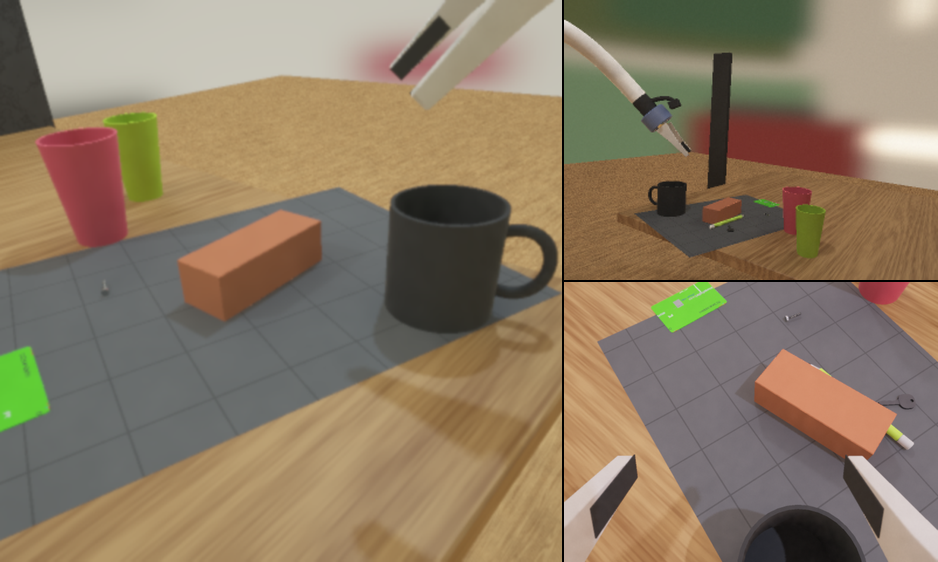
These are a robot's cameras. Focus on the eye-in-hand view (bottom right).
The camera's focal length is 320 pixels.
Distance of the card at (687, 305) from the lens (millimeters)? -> ~421 mm
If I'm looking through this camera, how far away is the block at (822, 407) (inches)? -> ~12.3 in
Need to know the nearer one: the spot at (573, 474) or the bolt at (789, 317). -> the spot at (573, 474)
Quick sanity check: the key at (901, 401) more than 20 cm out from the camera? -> yes
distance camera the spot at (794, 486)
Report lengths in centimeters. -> ~32.2 cm
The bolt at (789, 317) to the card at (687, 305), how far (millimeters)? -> ~133 mm
